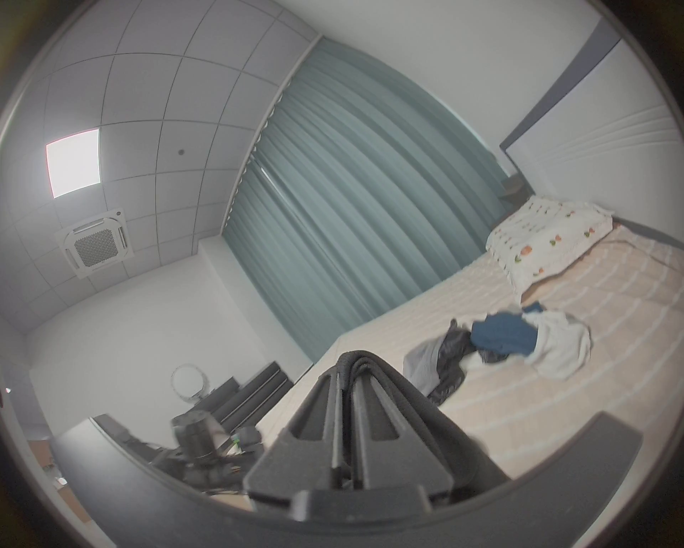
1. Which is nearer in depth, the surface at <439, 142> or the surface at <326, 222>? Answer in a sentence.
Between the surface at <439, 142> and the surface at <326, 222>, the one that comes first in depth is the surface at <439, 142>.
2. Based on this photo, what's the distance between the surface at <394, 269> and the surface at <323, 329>? Round it. Answer in a sentence.
Measured in 3D, the distance from the surface at <394, 269> to the surface at <323, 329> is 1.3m.
3. Find the distance between the surface at <275, 112> and the camera. Round it. Tell me briefly.
The surface at <275, 112> appears at a camera distance of 1.6m.
4. How far is the surface at <323, 329> from where the picture was taken? Round it. Answer in a sentence.
The camera sees the surface at <323, 329> at a depth of 2.4m.
5. How far does the camera sit from the surface at <269, 257>? Round it. Answer in a sentence.
The estimated depth of the surface at <269, 257> from the camera is 2.5m.
6. Tell me the distance from the viewpoint to the surface at <271, 290>. Round it. Answer in a sentence.
The surface at <271, 290> has a depth from the camera of 2.7m.
